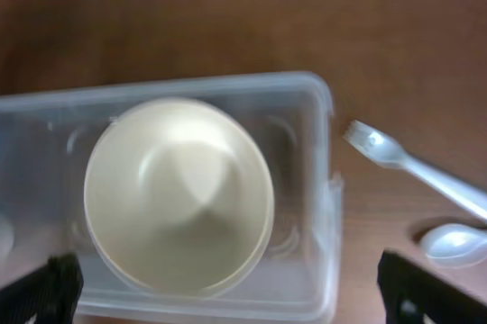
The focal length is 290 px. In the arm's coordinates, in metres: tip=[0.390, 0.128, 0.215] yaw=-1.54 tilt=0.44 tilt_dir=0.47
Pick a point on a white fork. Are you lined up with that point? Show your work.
White fork: pixel (379, 147)
Going straight down, the gripper lands at: (260, 195)
Error right in the image ≈ 0.111 m
Error up in the image ≈ 0.044 m
Image right, in the arm's axes = (cos(yaw), sin(yaw)) = (cos(-1.54), sin(-1.54)) = (0.031, -1.000)
Image up, in the arm's axes = (-sin(yaw), cos(yaw)) = (1.000, 0.031)
Move = error right * image right + error up * image up = 0.111 * (0.031, -1.000) + 0.044 * (1.000, 0.031) = (0.047, -0.110) m
New position = tip + move = (0.390, 0.128) + (0.047, -0.110) = (0.437, 0.018) m
Distance to move = sqrt(0.047^2 + (-0.110)^2) = 0.120 m
Lined up (within 0.02 m)? 0.120 >= 0.02, so no
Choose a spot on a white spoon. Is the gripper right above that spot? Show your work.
White spoon: pixel (456, 246)
Going straight down, the gripper lands at: (260, 195)
Error right in the image ≈ 0.183 m
Error up in the image ≈ -0.051 m
Image right, in the arm's axes = (cos(yaw), sin(yaw)) = (cos(-1.54), sin(-1.54)) = (0.031, -1.000)
Image up, in the arm's axes = (-sin(yaw), cos(yaw)) = (1.000, 0.031)
Move = error right * image right + error up * image up = 0.183 * (0.031, -1.000) + (-0.051) * (1.000, 0.031) = (-0.045, -0.185) m
New position = tip + move = (0.390, 0.128) + (-0.045, -0.185) = (0.345, -0.057) m
Distance to move = sqrt((-0.045)^2 + (-0.185)^2) = 0.190 m
Lined up (within 0.02 m)? 0.190 >= 0.02, so no
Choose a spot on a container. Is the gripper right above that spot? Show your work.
Container: pixel (36, 130)
Going straight down, the gripper lands at: (260, 195)
Error right in the image ≈ -0.258 m
Error up in the image ≈ 0.061 m
Image right, in the arm's axes = (cos(yaw), sin(yaw)) = (cos(-1.54), sin(-1.54)) = (0.031, -1.000)
Image up, in the arm's axes = (-sin(yaw), cos(yaw)) = (1.000, 0.031)
Move = error right * image right + error up * image up = -0.258 * (0.031, -1.000) + 0.061 * (1.000, 0.031) = (0.053, 0.260) m
New position = tip + move = (0.390, 0.128) + (0.053, 0.260) = (0.443, 0.388) m
Distance to move = sqrt(0.053^2 + 0.260^2) = 0.265 m
Lined up (within 0.02 m)? 0.265 >= 0.02, so no
